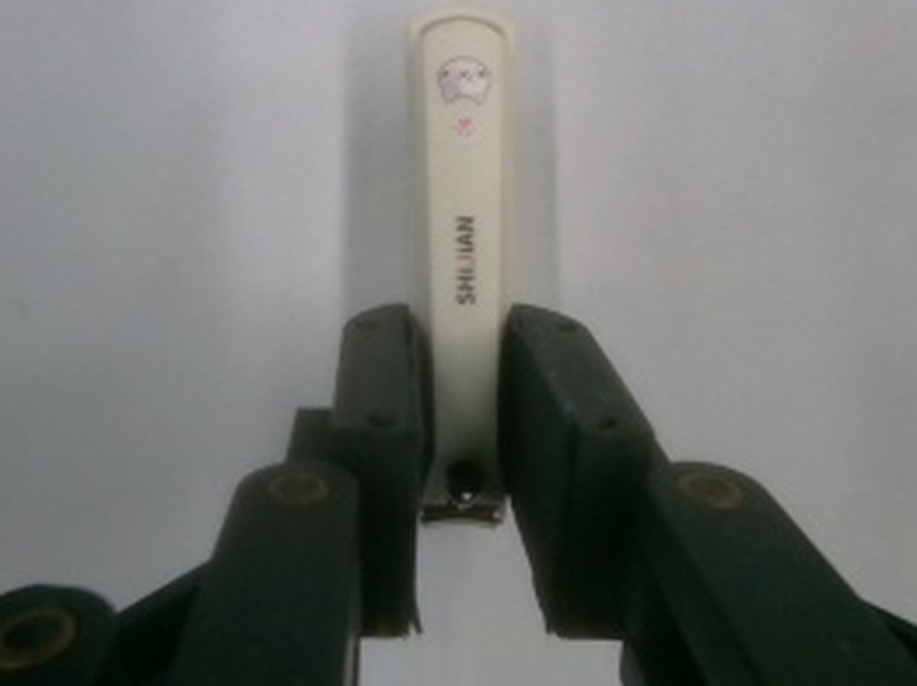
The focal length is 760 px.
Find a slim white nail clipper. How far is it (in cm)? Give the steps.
Position in the image: (463, 36)
Edge pixels: (462, 8), (462, 516)
Span in the image = 516 - 8 = 508 px
Real span ≈ 5.9 cm
Distance = focal length · real span / span in the image = 760 · 5.9 / 508 = 8.8 cm
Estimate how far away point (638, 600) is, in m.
0.069
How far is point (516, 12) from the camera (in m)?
0.129
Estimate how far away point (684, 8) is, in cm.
13.2
